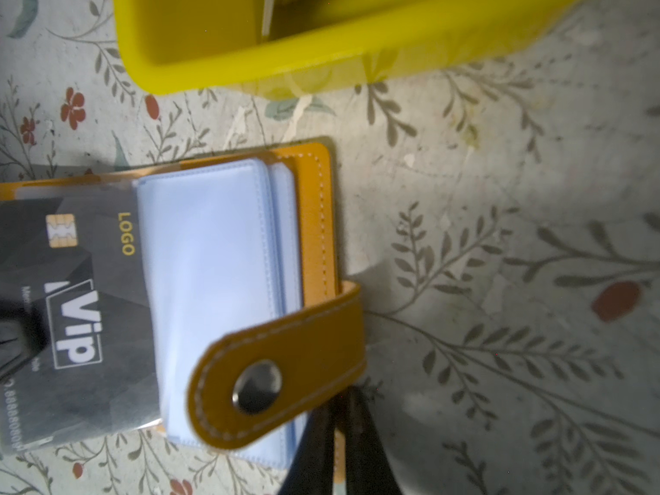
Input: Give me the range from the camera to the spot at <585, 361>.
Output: About 7.1 centimeters.
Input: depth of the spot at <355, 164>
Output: About 8.7 centimeters.
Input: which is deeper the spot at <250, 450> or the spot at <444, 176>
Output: The spot at <250, 450>.
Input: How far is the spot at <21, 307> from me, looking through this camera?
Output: About 10.9 centimeters.
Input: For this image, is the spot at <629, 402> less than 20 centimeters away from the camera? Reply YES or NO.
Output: YES.
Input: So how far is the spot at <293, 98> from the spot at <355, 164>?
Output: About 2.9 centimeters.
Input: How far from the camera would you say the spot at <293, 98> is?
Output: About 9.2 centimeters.
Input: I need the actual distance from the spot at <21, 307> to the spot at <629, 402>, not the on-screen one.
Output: About 18.8 centimeters.
